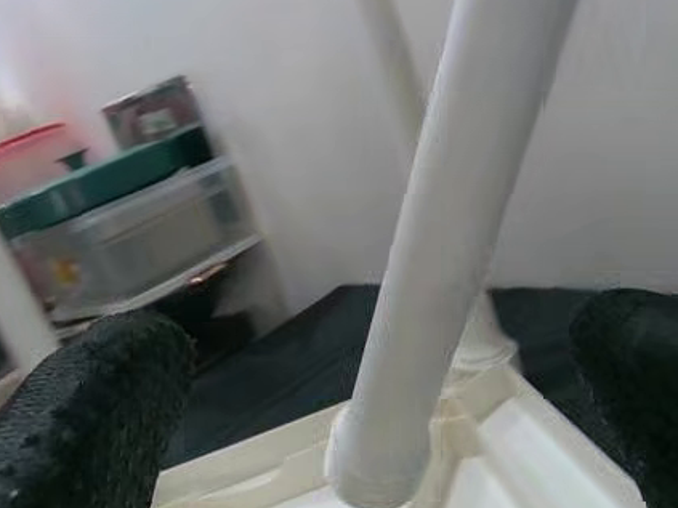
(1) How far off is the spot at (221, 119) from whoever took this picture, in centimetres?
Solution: 93.4cm
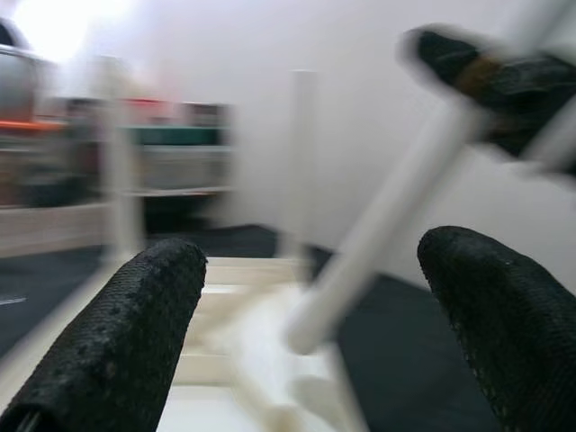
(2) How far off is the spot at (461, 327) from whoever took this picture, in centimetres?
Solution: 8.2cm
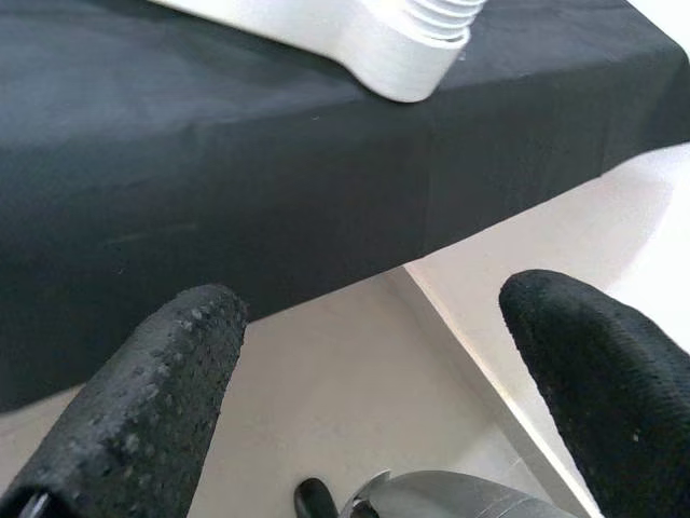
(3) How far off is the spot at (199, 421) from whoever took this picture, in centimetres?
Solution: 7.4cm
